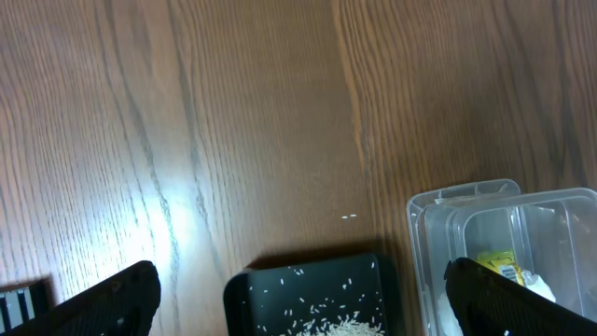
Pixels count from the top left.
what's the forward distance to the black tray @ column 245, row 297 from the fingertips along the gripper's pointing direction
[centimetres] Round it. -> 18 cm
In the picture from the camera on the wrist, what's the up/down difference between the black tray @ column 245, row 297 and the gripper's direction line? [centimetres] Round it. -> 22 cm down
Left or right of the claw is the black tray @ column 245, row 297? -> left
